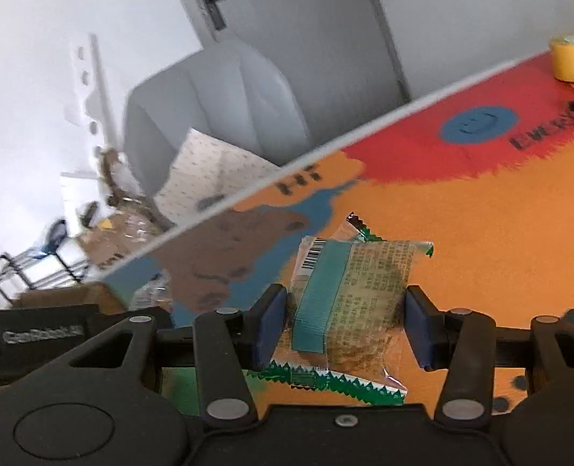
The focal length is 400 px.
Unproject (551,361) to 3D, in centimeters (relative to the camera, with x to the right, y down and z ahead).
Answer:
(5.1, 2.7, 6.5)

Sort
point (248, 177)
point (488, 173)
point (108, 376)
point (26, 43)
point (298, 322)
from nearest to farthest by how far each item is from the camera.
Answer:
point (108, 376), point (298, 322), point (488, 173), point (248, 177), point (26, 43)

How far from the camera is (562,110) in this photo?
1.198ft

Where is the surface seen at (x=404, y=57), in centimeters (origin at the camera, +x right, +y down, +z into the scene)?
(58.9, -90.9, 187.1)

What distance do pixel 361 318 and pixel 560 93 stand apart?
18.19 inches

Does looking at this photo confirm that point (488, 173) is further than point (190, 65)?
No

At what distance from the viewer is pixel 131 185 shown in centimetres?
177.0

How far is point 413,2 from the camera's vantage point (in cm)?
147.3

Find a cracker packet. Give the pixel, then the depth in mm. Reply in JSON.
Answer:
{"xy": [362, 304], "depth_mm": 127}

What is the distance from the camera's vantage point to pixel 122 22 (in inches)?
63.28

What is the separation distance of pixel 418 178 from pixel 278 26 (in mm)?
1683

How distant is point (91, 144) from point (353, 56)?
139.4 cm

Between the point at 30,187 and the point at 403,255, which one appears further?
the point at 30,187

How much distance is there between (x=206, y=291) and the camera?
15.68 inches

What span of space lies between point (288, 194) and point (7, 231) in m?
2.22

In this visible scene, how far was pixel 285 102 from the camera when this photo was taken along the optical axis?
1.00 metres

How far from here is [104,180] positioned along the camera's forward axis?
1.70m

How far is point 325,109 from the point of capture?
2029mm
